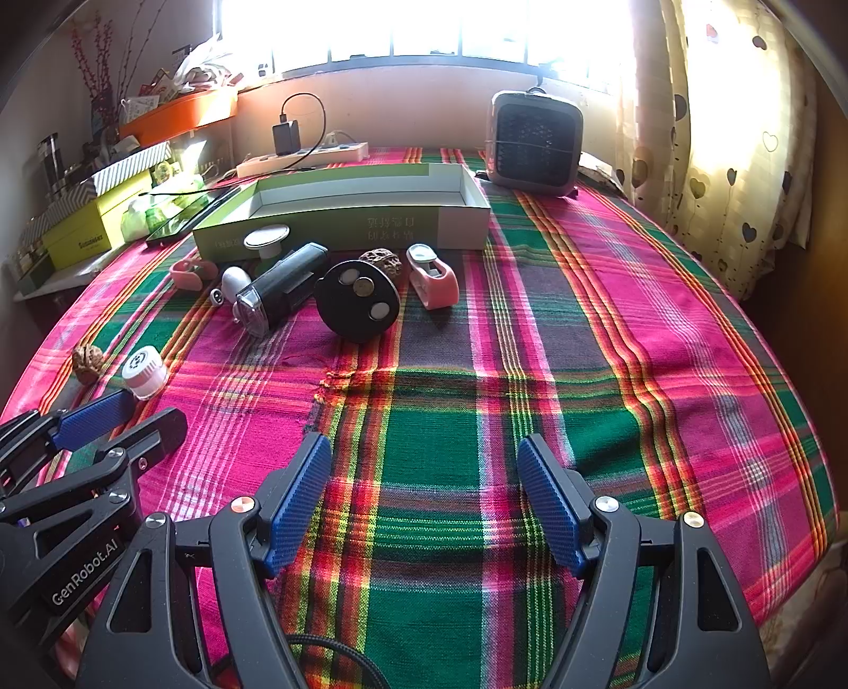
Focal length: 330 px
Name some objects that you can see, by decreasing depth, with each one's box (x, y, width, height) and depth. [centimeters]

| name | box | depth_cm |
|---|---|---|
| white power strip | [236, 142, 133, 36] | 48.0 |
| black charger | [272, 112, 29, 44] | 46.5 |
| gray portable heater | [486, 90, 97, 106] | 30.6 |
| green cardboard box | [193, 163, 298, 99] | 22.7 |
| pink plastic ring | [169, 259, 49, 32] | 19.9 |
| walnut | [359, 248, 43, 37] | 18.4 |
| black round disc | [314, 260, 86, 83] | 16.6 |
| black flashlight | [233, 243, 96, 95] | 15.7 |

